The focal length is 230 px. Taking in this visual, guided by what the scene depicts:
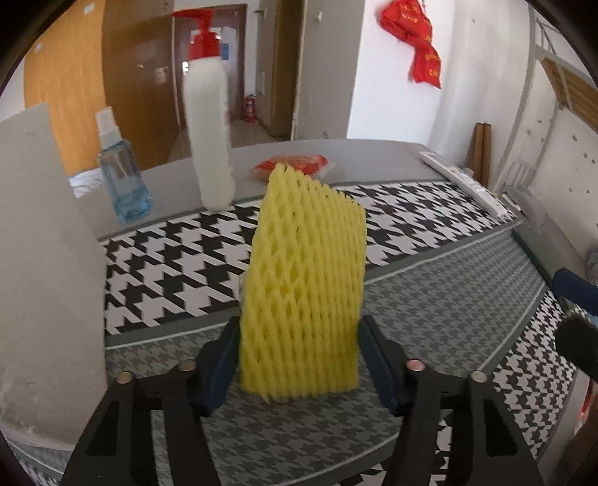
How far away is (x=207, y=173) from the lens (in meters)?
0.18

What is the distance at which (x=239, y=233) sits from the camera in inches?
7.72

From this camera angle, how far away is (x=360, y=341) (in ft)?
0.34

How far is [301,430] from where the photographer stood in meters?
0.10

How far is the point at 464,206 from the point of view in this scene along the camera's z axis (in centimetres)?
26.8

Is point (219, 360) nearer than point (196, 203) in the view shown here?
Yes

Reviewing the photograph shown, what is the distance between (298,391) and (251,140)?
2781 mm

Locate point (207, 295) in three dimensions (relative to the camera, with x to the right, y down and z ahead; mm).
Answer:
(-66, 25, 152)

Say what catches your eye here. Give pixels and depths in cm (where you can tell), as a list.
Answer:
- yellow foam net sleeve (305,284)
- houndstooth table runner (430,239): 20.8 cm
- white foam block (41,262)

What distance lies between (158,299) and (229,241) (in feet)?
0.25

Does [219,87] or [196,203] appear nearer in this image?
[219,87]

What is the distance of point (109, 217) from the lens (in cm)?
20.7

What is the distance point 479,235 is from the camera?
0.22m

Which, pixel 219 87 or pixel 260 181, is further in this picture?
pixel 260 181

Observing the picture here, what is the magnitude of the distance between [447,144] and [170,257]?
79.88 inches

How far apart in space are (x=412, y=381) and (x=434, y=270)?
14.2cm

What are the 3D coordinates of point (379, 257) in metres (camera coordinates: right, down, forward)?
(0.066, -0.002, 0.186)

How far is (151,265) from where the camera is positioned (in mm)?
165
